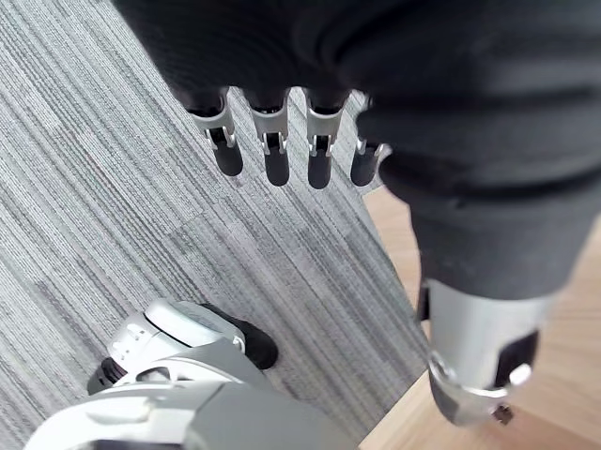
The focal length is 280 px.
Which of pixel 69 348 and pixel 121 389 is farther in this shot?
pixel 69 348

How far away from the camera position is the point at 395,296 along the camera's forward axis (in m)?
0.671

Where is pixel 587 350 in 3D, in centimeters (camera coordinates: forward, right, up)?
(31.8, 31.3, -13.3)

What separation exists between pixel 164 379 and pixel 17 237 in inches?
19.42

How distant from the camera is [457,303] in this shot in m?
0.055

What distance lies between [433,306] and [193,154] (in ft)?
1.988

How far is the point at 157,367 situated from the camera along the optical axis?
0.622 feet

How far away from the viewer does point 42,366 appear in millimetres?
459

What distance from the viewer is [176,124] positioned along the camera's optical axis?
56.8cm

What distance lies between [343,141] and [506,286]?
26.54 inches

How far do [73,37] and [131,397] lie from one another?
697 millimetres

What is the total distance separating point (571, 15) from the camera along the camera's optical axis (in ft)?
0.118

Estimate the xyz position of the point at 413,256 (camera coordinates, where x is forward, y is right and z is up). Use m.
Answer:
(0.536, 0.197, -0.044)

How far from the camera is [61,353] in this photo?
1.539ft

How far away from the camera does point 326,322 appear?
0.618m

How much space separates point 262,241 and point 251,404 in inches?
18.62

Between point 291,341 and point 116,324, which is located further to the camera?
point 291,341

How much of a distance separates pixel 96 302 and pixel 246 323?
26.2cm

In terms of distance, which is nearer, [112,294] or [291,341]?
[112,294]

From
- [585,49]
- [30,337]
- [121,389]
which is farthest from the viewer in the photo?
[30,337]

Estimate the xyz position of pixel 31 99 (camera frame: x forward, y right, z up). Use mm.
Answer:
(495, -492, 235)

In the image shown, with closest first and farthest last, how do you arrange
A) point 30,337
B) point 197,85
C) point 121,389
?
point 197,85, point 121,389, point 30,337

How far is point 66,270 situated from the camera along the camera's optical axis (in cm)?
48.4
